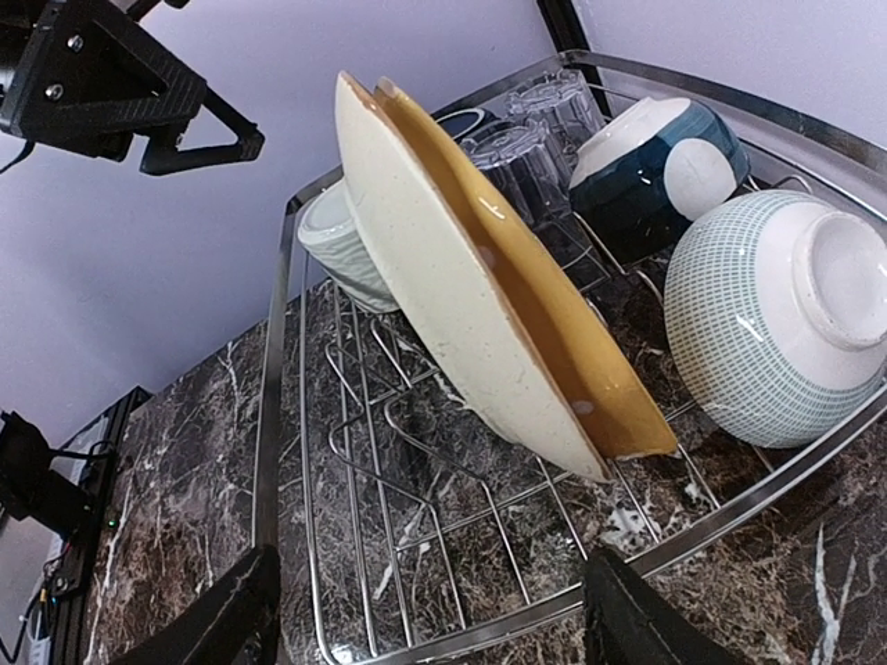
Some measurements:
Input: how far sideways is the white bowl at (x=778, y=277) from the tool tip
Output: Should be 11.8 centimeters right.
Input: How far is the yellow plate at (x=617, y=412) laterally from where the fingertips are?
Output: About 4.7 centimeters right, I think.
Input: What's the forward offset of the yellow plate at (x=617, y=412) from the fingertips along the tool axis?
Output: 3.3 centimeters more.
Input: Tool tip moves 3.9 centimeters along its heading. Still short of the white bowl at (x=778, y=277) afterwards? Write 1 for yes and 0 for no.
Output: 1
